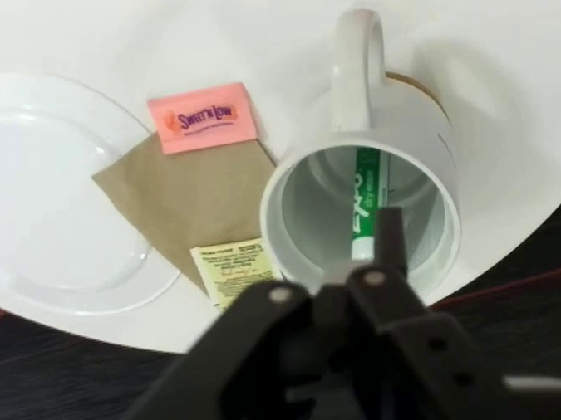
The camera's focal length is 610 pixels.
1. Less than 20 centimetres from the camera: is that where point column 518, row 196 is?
Nope.
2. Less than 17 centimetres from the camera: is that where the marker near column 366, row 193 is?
Nope.
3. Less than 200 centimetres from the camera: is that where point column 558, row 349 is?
Yep.
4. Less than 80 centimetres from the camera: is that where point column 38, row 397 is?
Nope.
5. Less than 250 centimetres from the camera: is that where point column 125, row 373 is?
Yep.
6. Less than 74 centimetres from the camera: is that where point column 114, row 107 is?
Yep.
